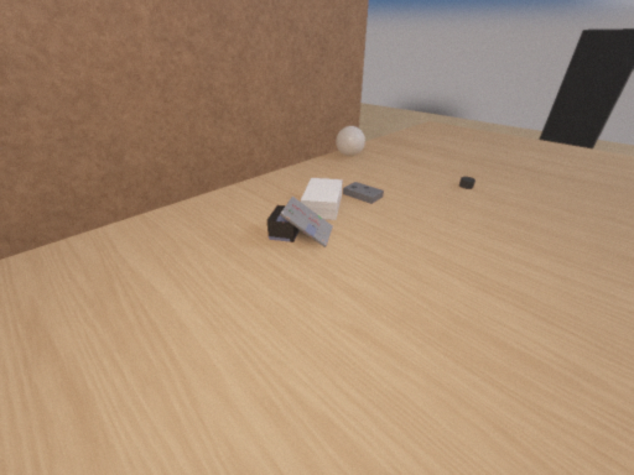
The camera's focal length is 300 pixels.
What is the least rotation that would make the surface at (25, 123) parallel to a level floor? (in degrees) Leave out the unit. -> 90
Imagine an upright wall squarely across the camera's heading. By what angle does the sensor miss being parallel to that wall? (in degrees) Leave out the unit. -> 33
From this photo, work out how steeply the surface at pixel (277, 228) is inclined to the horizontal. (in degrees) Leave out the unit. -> 89
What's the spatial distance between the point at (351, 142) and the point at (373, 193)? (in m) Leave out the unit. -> 0.209
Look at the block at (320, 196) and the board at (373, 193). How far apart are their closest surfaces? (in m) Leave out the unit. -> 0.010
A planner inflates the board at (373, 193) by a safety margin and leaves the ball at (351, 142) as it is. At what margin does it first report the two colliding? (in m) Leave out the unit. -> 0.154
